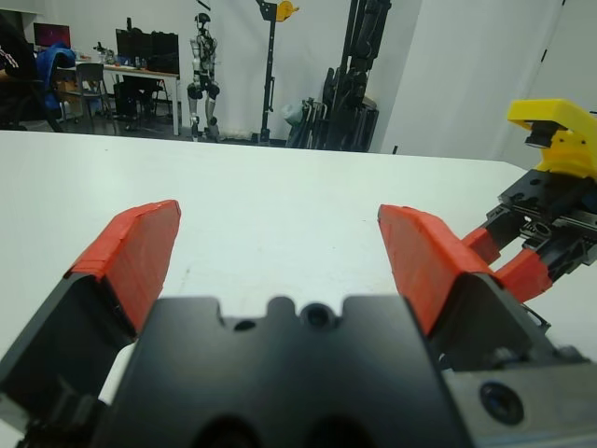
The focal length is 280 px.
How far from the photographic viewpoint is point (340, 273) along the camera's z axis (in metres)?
0.276

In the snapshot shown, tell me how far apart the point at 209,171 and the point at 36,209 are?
0.807ft

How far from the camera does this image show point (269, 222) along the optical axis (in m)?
0.352

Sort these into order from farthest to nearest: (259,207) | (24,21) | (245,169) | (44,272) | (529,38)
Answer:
(24,21) → (529,38) → (245,169) → (259,207) → (44,272)

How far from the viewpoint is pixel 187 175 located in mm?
469

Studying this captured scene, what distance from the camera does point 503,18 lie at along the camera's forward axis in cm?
222.6

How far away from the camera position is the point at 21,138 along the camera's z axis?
1.901 feet

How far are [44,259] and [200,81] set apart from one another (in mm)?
3533

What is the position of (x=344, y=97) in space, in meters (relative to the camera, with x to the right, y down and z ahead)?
(0.527, -1.131, 2.314)

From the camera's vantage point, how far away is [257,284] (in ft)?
0.827

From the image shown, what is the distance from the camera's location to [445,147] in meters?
2.745

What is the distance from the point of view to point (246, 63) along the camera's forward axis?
3286mm

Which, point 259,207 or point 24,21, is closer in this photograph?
point 259,207

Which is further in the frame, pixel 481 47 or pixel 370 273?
pixel 481 47

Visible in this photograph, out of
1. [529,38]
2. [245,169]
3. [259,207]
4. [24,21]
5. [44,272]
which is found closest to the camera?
[44,272]

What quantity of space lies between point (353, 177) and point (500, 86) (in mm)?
2925

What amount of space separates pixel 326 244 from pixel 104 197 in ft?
0.973

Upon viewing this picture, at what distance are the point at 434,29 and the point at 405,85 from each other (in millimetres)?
452

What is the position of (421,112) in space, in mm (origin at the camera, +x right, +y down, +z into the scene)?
(1306, -1137, 2608)

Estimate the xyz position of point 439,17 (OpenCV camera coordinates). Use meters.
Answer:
(1.304, -1.781, 2.260)

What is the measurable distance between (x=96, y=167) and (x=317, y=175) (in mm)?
381

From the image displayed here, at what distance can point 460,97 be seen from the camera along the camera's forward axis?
8.310ft

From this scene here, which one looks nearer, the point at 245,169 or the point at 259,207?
the point at 259,207
